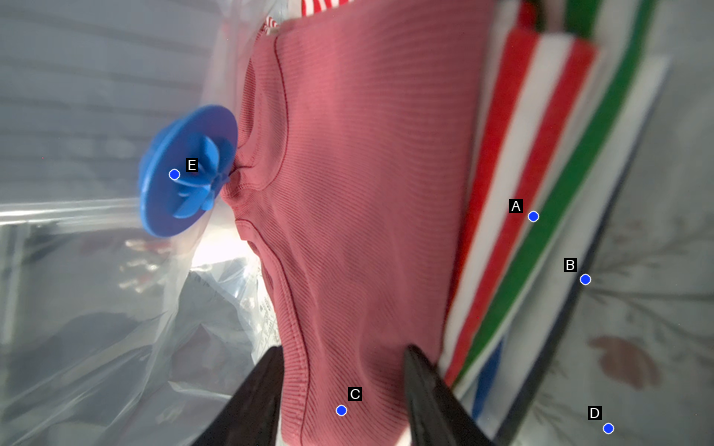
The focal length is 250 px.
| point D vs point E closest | point D |
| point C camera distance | 110 millimeters |
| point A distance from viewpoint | 61 millimeters |
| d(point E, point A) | 116 millimeters |
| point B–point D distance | 36 millimeters |
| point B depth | 64 millimeters |
